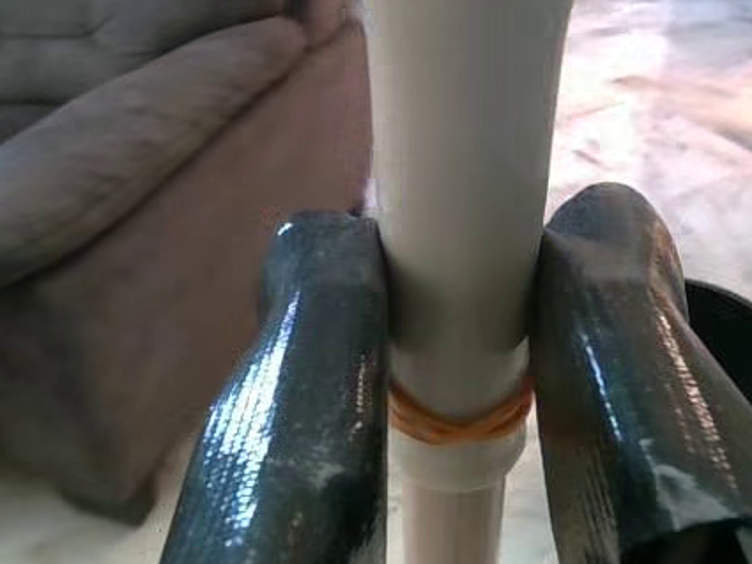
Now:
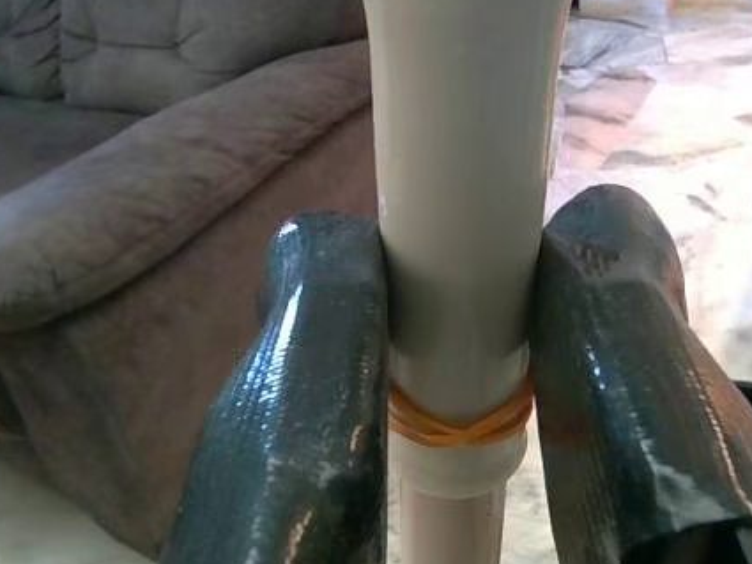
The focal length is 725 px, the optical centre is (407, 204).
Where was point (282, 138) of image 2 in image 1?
[218, 104]
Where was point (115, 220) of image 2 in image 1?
[73, 182]
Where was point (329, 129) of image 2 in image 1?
[256, 98]
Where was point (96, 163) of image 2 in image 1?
[41, 135]
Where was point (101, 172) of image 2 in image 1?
[49, 142]
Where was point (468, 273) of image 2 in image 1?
moved
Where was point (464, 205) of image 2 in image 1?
moved
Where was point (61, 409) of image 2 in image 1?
[28, 372]
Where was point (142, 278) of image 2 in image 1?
[103, 236]
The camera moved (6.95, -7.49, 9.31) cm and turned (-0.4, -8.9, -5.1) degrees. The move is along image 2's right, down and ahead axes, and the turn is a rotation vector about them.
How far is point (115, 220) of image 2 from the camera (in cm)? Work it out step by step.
Same point in image 1: (73, 182)
Lens distortion: small
Corrected for the turn = (73, 182) rotated by (0.4, 8.9, 5.1) degrees = (204, 155)
Disparity in x = 204 - 115 = 89 px
Pixels from centre = 204 - 407 = -203 px
Depth = (focal length * move right - pixels from centre * move ahead) / disparity = (725 * 6.95 - (-203) * 9.31) / 89 = (5038.75 - (-1889.93)) / 89 = 6928.68 / 89 = 77.9 cm
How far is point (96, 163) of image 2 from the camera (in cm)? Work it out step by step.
Same point in image 1: (41, 135)
Lens distortion: small
Corrected for the turn = (41, 135) rotated by (0.4, 8.9, 5.1) degrees = (180, 109)
Disparity in x = 180 - 96 = 84 px
Pixels from centre = 180 - 407 = -227 px
Depth = (focal length * move right - pixels from centre * move ahead) / disparity = (725 * 6.95 - (-227) * 9.31) / 84 = (5038.75 - (-2113.37)) / 84 = 7152.12 / 84 = 85.1 cm
